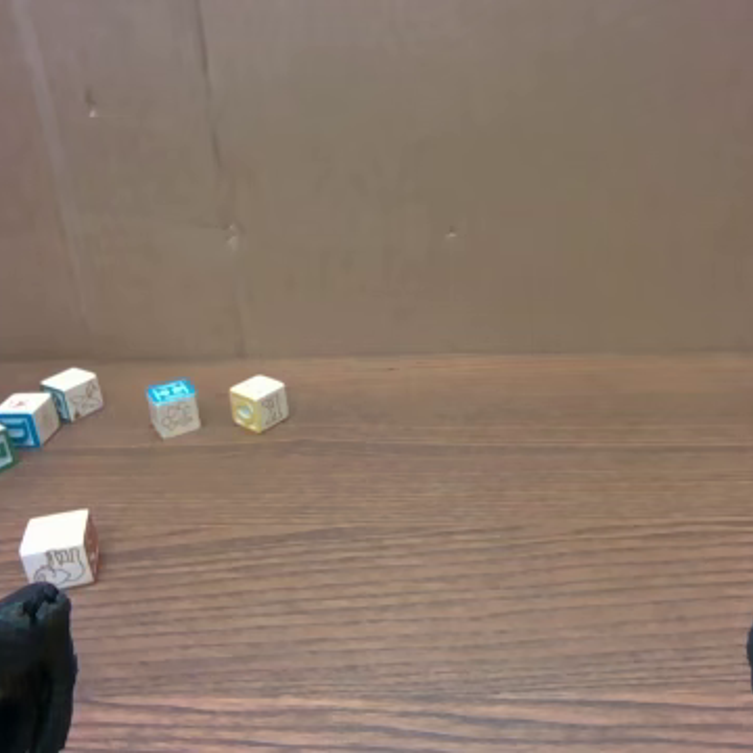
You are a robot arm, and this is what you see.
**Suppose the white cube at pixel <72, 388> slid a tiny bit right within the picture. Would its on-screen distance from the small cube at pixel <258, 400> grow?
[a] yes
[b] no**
[b] no

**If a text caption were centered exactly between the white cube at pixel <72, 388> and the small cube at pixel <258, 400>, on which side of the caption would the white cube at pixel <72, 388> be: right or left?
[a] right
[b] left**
[b] left

